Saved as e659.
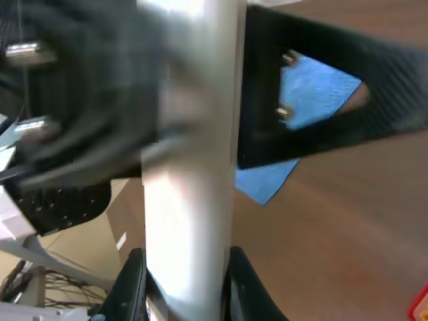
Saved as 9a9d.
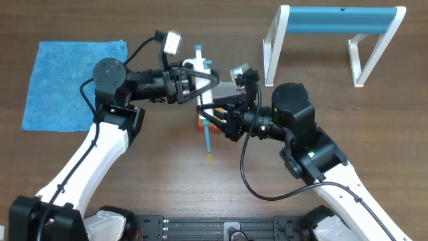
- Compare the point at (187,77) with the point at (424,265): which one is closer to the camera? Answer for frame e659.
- Pretty sure it's the point at (187,77).
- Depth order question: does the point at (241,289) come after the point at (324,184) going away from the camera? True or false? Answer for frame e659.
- False.
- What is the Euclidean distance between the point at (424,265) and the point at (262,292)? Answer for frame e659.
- 33.3cm
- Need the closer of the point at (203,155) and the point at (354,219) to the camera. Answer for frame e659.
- The point at (203,155) is nearer the lens.
